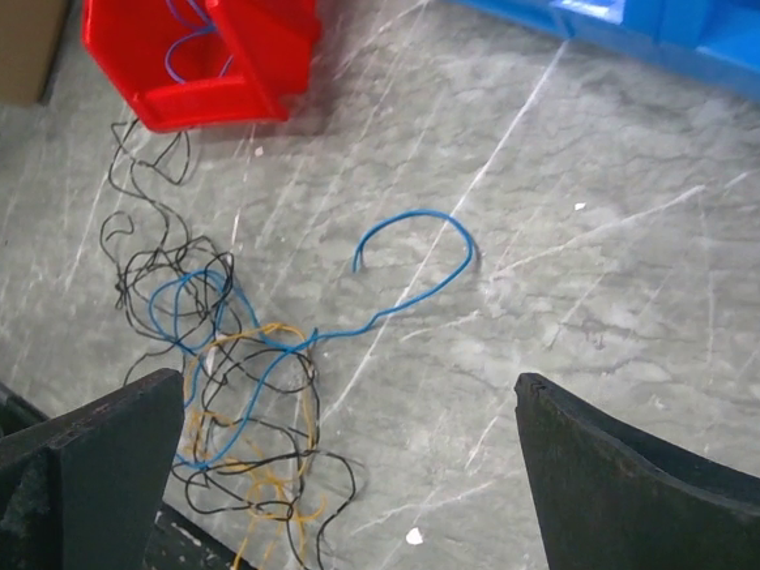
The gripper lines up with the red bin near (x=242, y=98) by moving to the left.
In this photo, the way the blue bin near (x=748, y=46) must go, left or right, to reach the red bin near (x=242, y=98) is left.
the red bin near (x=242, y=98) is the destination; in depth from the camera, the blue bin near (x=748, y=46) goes farther
